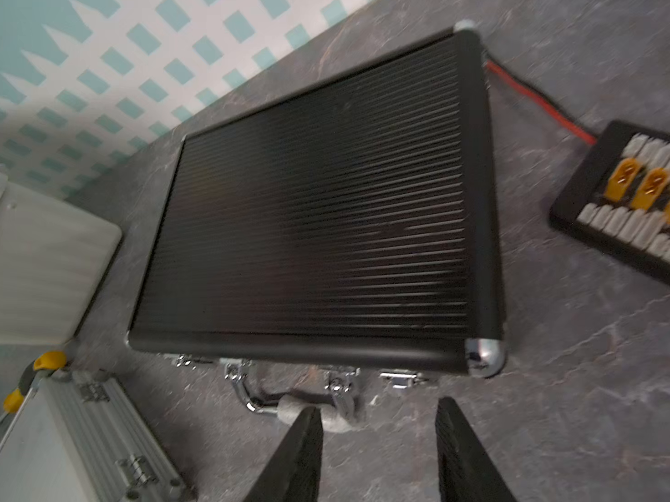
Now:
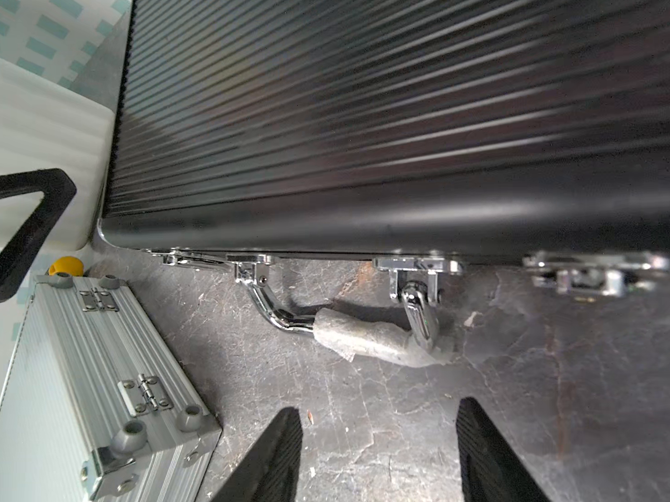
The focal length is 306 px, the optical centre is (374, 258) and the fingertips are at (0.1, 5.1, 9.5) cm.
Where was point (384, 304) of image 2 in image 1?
[323, 392]
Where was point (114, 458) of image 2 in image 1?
out of view
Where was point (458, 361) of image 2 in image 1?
[366, 428]
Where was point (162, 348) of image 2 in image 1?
[146, 432]
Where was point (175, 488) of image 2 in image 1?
out of view
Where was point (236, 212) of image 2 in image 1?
[237, 339]
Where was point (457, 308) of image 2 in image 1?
[367, 394]
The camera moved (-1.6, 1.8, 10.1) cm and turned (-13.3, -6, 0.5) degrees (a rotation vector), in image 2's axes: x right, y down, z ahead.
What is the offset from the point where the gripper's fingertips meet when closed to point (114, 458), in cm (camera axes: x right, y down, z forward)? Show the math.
Same point in image 1: out of view, so can't triangulate
Depth: about 15.7 cm
Right of the camera: about -13.4 cm
Down from the camera: about 9.7 cm
Offset = (right, down, depth) - fingertips = (-13.4, 9.7, 15.7) - (0.1, 5.1, 9.5) = (-13.5, 4.6, 6.2) cm
Between the fingers? no
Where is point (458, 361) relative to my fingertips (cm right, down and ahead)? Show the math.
Same point in image 1: (366, 428)
Lens distortion: small
Without the rotation = (366, 428) rotated by (13.3, 6, -0.5) degrees = (399, 345)
Shift in x = 399 - 458 = -59 px
Pixels from centre = 399 - 374 = 25 px
Depth = (focal length * move right - pixels from centre * move ahead) / shift = (306 * (-1.6) - 25 * 10.1) / (-59) = (-489.6 - 252.5) / (-59) = -742.1 / (-59) = 12.6 cm
Right of the camera: about 3.4 cm
Down from the camera: about 4.0 cm
Offset = (right, down, depth) - fingertips = (3.4, 4.0, 12.6) - (0.1, 5.1, 9.5) = (3.3, -1.1, 3.1) cm
Between the fingers? no
